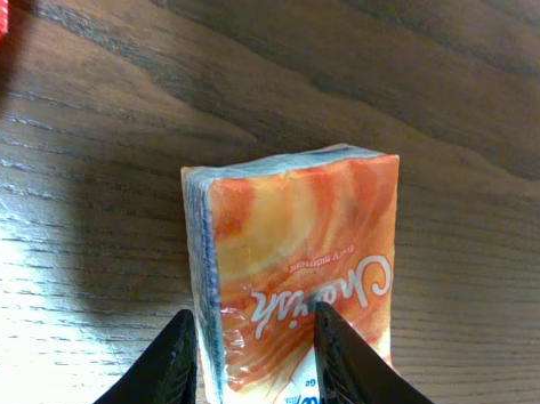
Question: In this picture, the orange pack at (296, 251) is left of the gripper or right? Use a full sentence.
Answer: In the photo, the orange pack at (296, 251) is found to the right of the gripper.

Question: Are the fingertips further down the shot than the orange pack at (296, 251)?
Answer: Yes.

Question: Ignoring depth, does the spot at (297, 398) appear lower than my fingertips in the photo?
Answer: Yes.

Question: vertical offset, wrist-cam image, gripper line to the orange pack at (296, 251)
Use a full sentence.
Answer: Relative to where the jaws point in the wrist view, the orange pack at (296, 251) is 2.5 cm up.

